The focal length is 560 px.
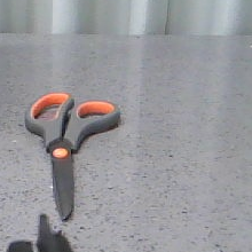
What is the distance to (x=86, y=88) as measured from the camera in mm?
565

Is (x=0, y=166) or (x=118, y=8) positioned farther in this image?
(x=118, y=8)

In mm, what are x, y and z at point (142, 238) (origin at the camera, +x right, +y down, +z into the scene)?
(9, 62, 318)

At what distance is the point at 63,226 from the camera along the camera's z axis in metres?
0.322

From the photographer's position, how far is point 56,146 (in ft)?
1.353

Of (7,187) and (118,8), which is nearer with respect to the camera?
(7,187)

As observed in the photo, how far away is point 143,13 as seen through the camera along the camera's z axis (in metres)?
0.786

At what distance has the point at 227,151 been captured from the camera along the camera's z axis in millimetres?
441

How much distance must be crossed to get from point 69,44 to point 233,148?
1.143 feet

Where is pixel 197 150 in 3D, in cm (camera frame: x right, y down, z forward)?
(5.3, 1.9, 43.9)

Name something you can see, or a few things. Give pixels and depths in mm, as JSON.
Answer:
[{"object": "scissors", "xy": [65, 136], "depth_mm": 428}]

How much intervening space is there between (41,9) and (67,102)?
0.325 m

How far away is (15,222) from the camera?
320 millimetres

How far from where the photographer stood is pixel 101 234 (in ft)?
1.042

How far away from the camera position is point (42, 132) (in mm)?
435

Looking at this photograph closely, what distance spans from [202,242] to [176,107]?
225 millimetres

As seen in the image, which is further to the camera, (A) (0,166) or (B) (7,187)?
(A) (0,166)

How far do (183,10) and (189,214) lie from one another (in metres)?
0.511
